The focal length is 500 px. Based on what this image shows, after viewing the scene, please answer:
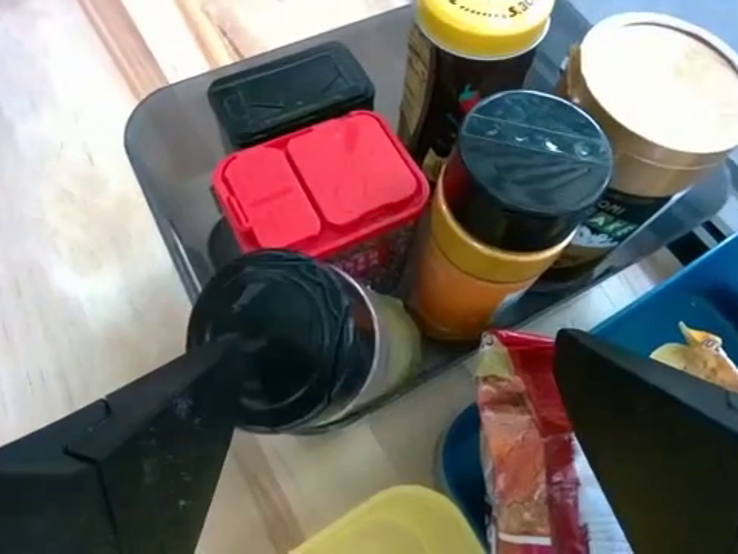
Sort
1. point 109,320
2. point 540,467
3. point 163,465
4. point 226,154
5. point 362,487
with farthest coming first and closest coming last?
point 109,320 → point 362,487 → point 226,154 → point 540,467 → point 163,465

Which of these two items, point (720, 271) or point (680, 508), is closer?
point (680, 508)

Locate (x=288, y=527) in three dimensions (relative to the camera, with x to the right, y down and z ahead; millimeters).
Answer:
(-32, 100, 199)

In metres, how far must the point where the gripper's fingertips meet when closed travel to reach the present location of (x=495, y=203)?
0.047

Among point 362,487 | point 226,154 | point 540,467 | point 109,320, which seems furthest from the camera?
point 109,320

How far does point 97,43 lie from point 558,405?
32.2 centimetres

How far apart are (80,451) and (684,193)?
200 millimetres

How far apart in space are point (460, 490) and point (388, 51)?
17.7 centimetres

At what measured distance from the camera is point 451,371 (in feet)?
0.754

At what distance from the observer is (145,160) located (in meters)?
0.174

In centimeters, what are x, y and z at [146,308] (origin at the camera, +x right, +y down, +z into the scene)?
(-10.3, 1.5, 23.3)

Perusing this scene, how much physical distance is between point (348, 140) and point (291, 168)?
2.2 centimetres

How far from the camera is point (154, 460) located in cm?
6.9

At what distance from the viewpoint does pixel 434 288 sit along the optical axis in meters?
0.176

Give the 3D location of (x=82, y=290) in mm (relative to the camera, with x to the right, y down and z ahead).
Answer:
(-135, 6, 234)

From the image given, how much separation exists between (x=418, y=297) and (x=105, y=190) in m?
0.176

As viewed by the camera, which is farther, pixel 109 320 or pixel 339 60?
pixel 109 320

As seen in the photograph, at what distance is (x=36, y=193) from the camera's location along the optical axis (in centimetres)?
25.4

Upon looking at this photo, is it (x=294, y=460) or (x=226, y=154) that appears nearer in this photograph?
(x=226, y=154)

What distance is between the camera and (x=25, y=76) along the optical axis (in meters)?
0.284

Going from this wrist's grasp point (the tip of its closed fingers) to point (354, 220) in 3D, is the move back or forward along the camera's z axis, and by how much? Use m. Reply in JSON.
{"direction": "forward", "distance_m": 0.052}

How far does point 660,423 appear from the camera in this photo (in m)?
0.076

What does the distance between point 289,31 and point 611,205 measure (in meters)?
0.230

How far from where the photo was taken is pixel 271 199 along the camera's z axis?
0.531ft

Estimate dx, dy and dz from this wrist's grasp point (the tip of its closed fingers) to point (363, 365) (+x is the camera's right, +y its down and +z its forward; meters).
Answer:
(-0.011, 0.003, 0.014)

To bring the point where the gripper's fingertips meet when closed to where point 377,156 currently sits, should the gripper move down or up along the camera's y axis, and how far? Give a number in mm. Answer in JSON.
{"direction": "up", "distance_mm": 60}

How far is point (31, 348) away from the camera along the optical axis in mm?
221
